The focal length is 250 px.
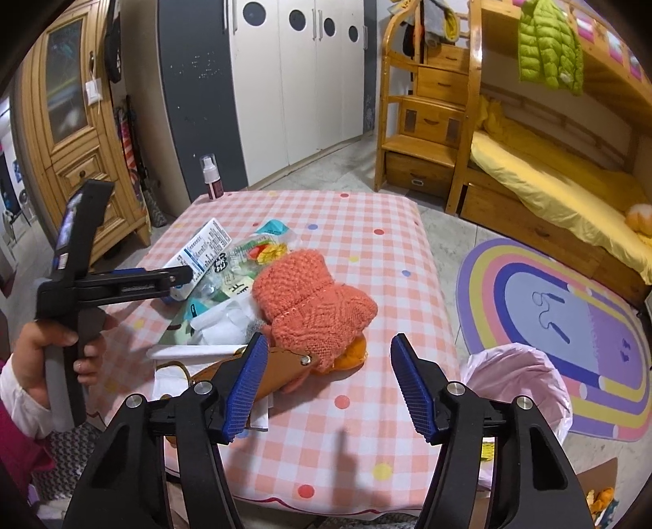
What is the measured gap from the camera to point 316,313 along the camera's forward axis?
0.190 meters

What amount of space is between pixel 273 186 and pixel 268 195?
1120 millimetres

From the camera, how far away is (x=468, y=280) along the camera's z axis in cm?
86.6

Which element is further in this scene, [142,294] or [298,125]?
[298,125]

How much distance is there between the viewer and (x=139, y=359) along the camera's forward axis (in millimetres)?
209

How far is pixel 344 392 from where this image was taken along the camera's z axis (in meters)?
0.196

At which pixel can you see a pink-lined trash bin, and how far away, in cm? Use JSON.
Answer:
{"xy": [518, 383], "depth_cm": 37.6}

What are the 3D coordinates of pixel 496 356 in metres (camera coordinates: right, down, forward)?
(0.301, 0.144, 0.363)

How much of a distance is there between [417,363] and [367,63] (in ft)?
8.699

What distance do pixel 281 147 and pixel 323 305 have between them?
4.978ft

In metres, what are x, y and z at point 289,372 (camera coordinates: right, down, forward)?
(-0.027, 0.065, 0.160)

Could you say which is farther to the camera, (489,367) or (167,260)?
(489,367)

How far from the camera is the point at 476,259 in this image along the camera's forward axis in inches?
37.55

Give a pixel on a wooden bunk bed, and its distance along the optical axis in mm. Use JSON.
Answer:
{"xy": [530, 171], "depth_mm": 862}

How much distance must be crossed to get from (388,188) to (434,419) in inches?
59.18

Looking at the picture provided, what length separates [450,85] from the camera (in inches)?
48.37

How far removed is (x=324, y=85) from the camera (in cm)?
145.2

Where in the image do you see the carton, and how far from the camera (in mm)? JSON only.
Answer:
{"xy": [201, 252], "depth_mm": 260}

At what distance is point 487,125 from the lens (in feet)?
4.433

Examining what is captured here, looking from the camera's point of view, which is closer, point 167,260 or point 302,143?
point 167,260
